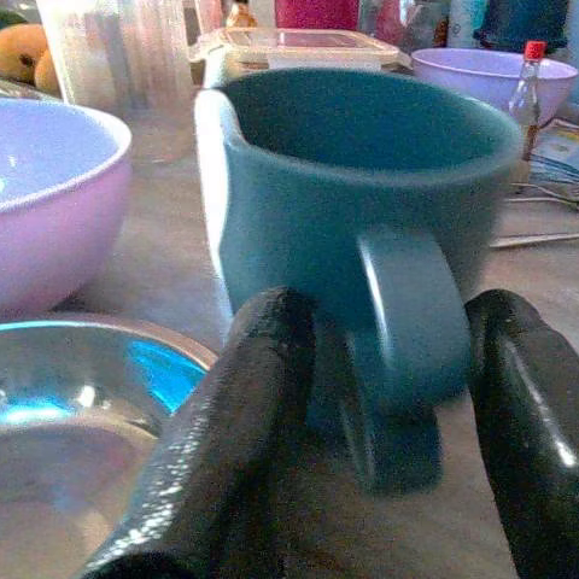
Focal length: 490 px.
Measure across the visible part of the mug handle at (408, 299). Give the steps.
True span ≈ 3.1 cm
Endpoints: (408, 232), (408, 413)
Apparent span = 413 - 232 = 181 px
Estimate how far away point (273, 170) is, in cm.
8.9
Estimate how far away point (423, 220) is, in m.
0.090
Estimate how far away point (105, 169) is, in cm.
16.4
